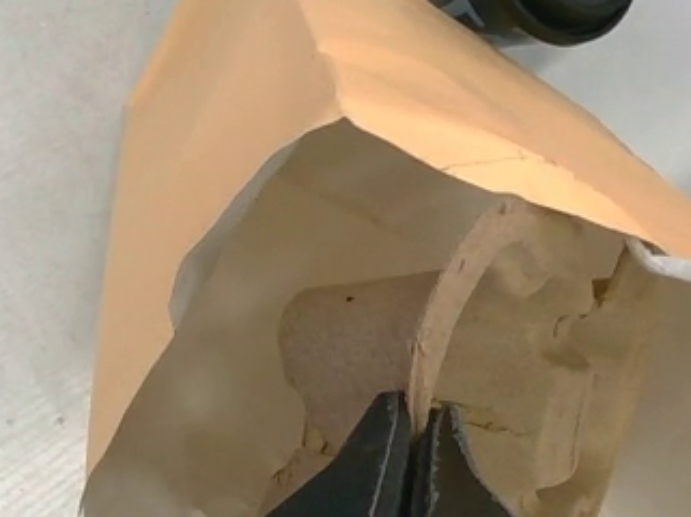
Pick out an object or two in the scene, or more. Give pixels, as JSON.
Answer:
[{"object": "cardboard carrier", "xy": [504, 343]}, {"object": "open bag", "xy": [257, 52]}]

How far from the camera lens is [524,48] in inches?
19.59

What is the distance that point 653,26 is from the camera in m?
0.54

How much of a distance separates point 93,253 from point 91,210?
1.9 cm

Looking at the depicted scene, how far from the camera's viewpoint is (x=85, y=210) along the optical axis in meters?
0.40

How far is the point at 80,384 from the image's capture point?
15.68 inches

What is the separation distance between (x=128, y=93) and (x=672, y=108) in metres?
0.35

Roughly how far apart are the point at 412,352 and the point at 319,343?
0.03 metres

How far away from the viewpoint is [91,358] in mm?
400

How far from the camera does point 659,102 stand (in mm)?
544

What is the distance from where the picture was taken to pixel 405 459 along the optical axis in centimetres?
11.2

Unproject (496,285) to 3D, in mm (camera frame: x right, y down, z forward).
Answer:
(30, 5, 165)

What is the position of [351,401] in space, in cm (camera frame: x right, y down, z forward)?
(0.1, 2.7, 16.1)

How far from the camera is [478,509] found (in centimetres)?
9.1
